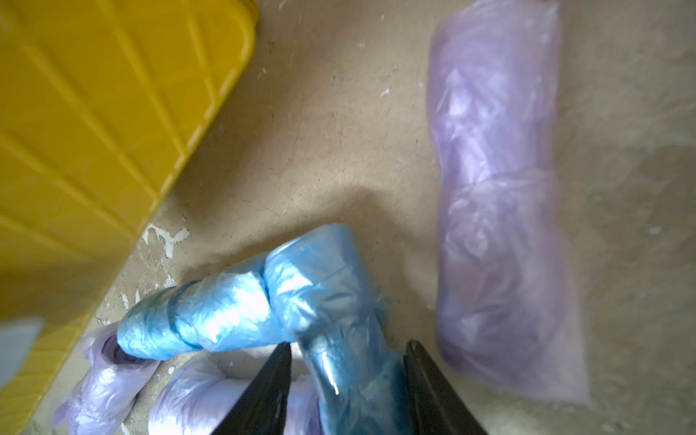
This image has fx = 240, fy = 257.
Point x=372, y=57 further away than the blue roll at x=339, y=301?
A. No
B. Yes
B
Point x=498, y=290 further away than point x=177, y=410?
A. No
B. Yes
A
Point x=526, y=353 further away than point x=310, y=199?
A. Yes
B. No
B
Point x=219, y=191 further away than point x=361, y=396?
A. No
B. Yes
B
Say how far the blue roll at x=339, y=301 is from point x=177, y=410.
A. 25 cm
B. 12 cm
B
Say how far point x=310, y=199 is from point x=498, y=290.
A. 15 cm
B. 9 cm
B
